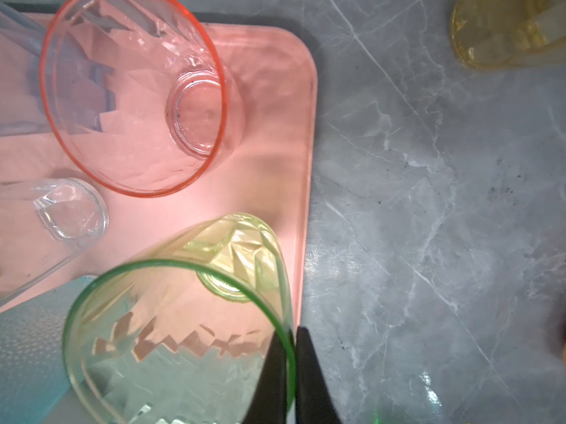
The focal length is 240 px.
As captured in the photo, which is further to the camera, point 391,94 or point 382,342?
point 382,342

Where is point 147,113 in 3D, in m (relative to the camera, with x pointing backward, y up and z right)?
(-0.193, 0.075, -0.109)

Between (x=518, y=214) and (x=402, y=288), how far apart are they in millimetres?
114

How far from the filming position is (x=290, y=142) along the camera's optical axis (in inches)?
7.56

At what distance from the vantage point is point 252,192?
20.5 centimetres

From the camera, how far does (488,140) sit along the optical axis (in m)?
0.185

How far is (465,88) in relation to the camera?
0.580 feet

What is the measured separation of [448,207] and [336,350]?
0.547ft

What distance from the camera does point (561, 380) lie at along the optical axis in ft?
0.779

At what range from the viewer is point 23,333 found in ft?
0.542

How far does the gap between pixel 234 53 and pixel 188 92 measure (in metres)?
0.046

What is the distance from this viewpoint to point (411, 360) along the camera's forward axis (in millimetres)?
242

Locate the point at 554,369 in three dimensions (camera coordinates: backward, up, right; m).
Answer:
(-0.235, -0.148, 0.272)

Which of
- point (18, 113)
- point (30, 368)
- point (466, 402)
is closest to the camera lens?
point (18, 113)

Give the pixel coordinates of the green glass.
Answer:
(191, 256)

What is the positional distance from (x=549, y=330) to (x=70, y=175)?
46.3cm

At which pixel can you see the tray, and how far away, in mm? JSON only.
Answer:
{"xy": [265, 183], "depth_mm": 202}

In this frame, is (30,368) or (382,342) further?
(382,342)

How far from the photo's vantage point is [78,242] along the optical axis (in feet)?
0.727
